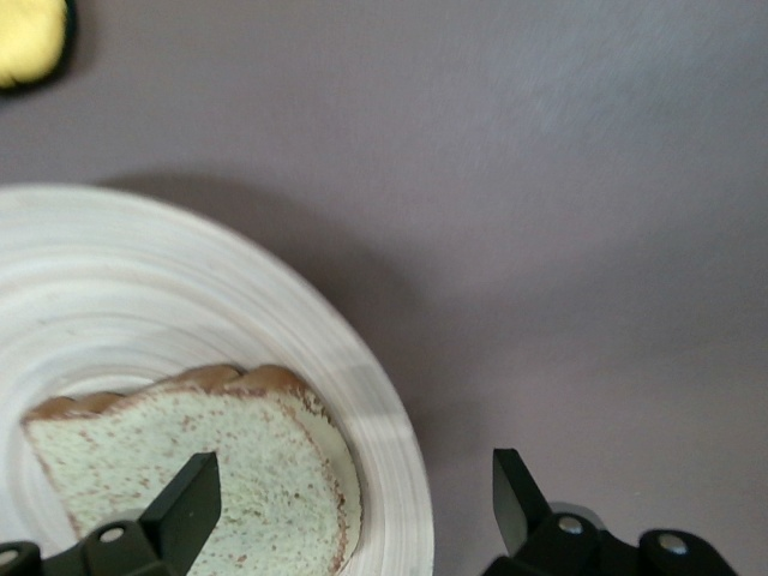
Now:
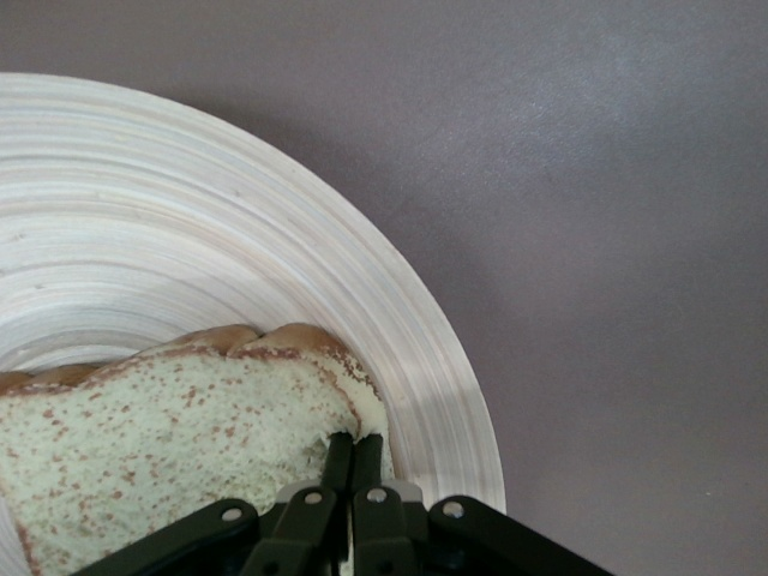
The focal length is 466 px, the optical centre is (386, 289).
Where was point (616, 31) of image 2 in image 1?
[545, 99]
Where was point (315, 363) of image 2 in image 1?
[278, 400]
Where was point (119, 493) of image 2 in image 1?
[138, 494]
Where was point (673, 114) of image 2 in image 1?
[601, 171]
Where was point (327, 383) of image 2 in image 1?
[288, 416]
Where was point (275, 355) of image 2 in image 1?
[247, 394]
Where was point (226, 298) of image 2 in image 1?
[212, 342]
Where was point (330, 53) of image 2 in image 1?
[292, 130]
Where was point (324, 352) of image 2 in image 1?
[286, 391]
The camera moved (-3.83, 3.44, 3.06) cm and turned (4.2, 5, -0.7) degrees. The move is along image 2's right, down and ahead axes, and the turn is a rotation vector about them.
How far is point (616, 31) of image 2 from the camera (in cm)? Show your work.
In image 1: (545, 99)
Lens distortion: small
Corrected for the turn = (545, 99) rotated by (-4.2, -5, 0.7) degrees = (499, 144)
Disparity in x = 499 - 616 = -117 px
Pixels from centre = 499 - 386 = 113 px
Depth = (focal length * move right - pixels from centre * move ahead) / disparity = (466 * (-3.83) - 113 * 3.06) / (-117) = (-1784.78 - 345.78) / (-117) = -2130.56 / (-117) = 18.2 cm
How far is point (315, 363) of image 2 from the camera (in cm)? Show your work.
In image 1: (278, 400)
Lens distortion: small
Corrected for the turn = (278, 400) rotated by (-4.2, -5, 0.7) degrees = (230, 438)
Disparity in x = 230 - 315 = -85 px
Pixels from centre = 230 - 386 = -156 px
Depth = (focal length * move right - pixels from centre * move ahead) / disparity = (466 * (-3.83) - (-156) * 3.06) / (-85) = (-1784.78 - (-477.36)) / (-85) = -1307.42 / (-85) = 15.4 cm
